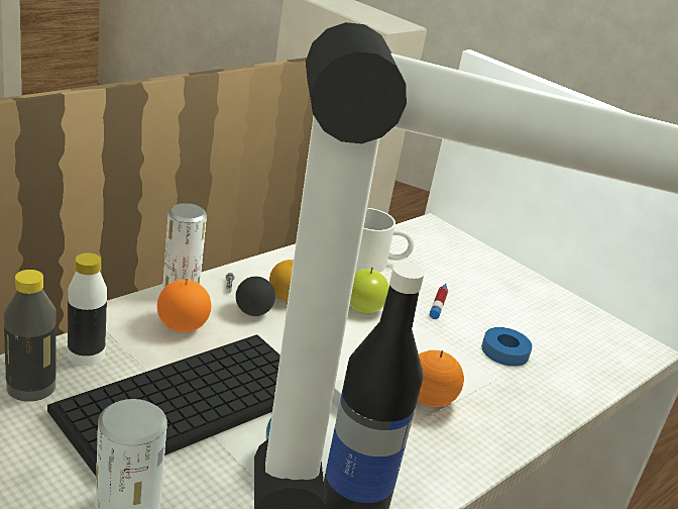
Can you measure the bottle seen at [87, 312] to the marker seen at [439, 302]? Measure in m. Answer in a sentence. The bottle seen at [87, 312] and the marker seen at [439, 302] are 0.54 meters apart.
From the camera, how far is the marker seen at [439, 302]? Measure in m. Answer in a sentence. The distance between the lens and the marker seen at [439, 302] is 1.32 meters.
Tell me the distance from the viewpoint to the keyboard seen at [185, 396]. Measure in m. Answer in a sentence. The keyboard seen at [185, 396] is at a depth of 1.04 meters.
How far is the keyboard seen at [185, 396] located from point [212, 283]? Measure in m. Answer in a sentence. A string stretched from the keyboard seen at [185, 396] to point [212, 283] would measure 0.29 meters.
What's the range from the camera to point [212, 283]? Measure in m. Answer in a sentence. From the viewpoint of this photo, point [212, 283] is 1.29 meters away.
